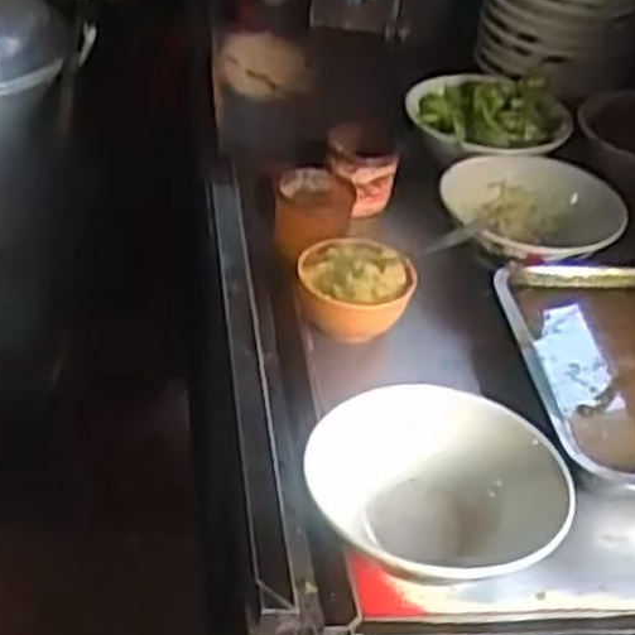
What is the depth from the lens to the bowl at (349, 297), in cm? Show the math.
Opposite edges: (297, 289), (416, 289)
True size across the line of sight ≈ 9.1 cm
Size in the image = 416 − 297 = 119 px
Focal length ≈ 1000 px
Distance from the camera = focal length × true size ÷ size in the image = 1000 × 9.1 ÷ 119 = 76.5 cm
